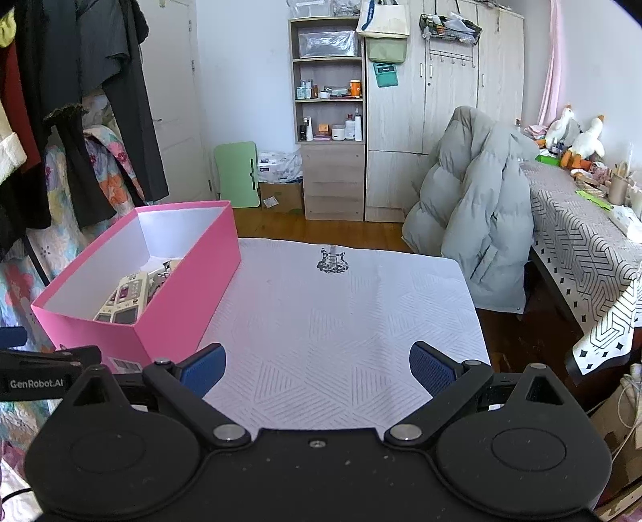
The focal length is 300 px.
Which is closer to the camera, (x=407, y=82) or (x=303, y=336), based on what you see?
(x=303, y=336)

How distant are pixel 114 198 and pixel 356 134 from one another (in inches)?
62.97

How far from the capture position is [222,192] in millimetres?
2578

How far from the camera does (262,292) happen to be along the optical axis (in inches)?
17.59

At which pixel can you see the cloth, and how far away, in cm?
[341,313], 40.7 cm

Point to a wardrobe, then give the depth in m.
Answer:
(421, 108), 1.668 m

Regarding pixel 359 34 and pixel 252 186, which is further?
pixel 252 186

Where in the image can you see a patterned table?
(582, 236)

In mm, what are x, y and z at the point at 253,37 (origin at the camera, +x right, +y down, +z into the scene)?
(-491, -1868, 1694)

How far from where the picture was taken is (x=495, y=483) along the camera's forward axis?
0.037 m

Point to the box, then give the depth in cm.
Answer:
(188, 280), 34.0 cm

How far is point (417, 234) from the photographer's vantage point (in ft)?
3.640

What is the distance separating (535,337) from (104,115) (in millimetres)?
1820

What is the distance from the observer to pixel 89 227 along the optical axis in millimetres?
879

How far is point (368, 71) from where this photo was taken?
61.75 inches

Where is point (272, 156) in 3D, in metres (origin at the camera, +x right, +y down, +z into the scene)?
(-0.354, -0.975, 2.193)

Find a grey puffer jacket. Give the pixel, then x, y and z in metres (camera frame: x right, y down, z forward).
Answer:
(474, 225), at (0.458, -0.163, 0.782)

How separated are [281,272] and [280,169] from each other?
6.436ft

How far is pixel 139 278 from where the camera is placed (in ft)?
1.360

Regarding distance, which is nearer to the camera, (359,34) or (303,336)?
(303,336)

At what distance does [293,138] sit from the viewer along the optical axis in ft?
7.254

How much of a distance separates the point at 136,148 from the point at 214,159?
162.9cm
